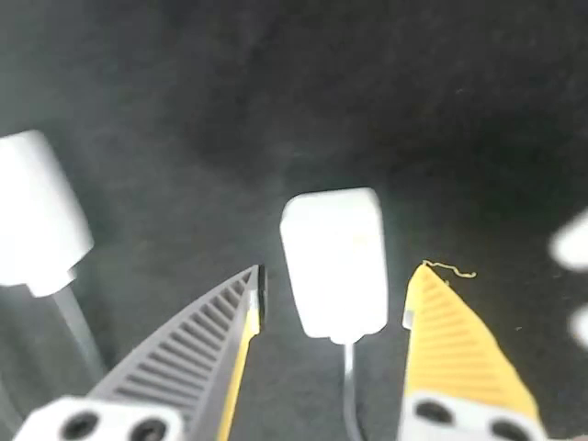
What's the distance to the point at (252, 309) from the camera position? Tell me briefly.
The point at (252, 309) sits about 11.4 cm away.
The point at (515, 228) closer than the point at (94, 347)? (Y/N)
Y
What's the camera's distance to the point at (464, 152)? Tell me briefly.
I'd estimate 14.0 cm.
